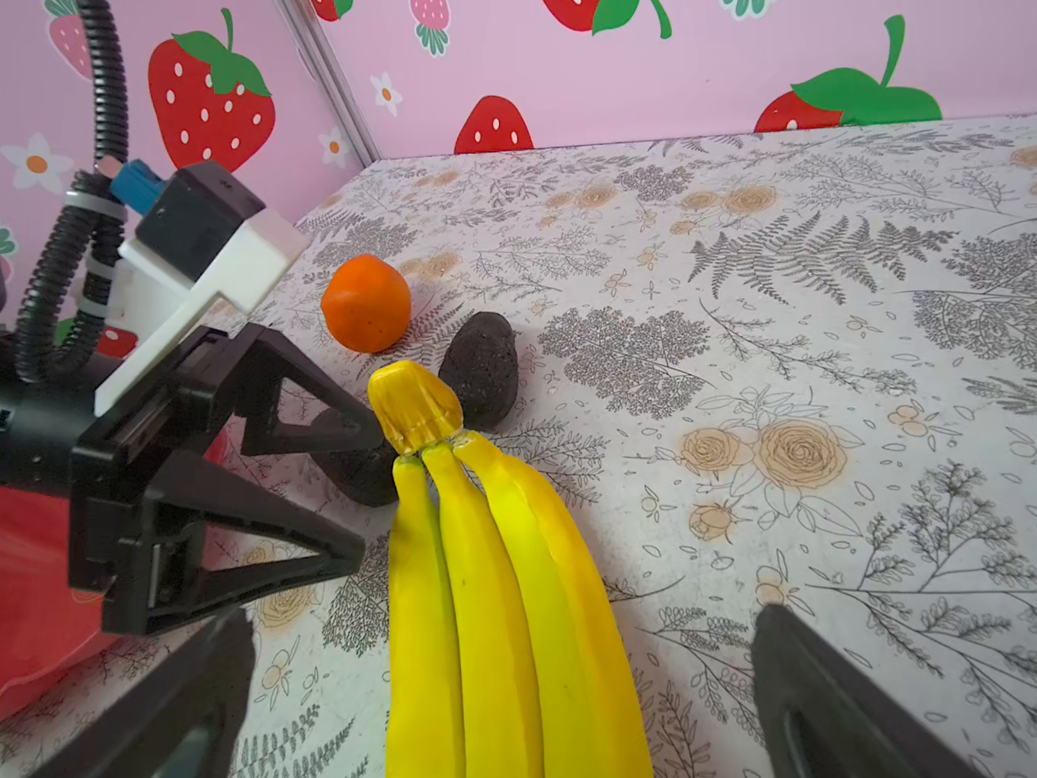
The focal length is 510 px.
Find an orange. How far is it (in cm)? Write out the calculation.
Position in the image: (367, 295)
Endpoints: (342, 344), (393, 267)
Size in pixels = sqrt((393 - 342)^2 + (344 - 267)^2) = 92 px
Real size: about 7.3 cm
Distance from the camera = focal length * real size / size in pixels = 510 * 7.3 / 92 = 40.5 cm
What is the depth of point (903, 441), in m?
0.241
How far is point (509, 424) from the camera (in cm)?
33.3
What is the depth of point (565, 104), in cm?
64.1
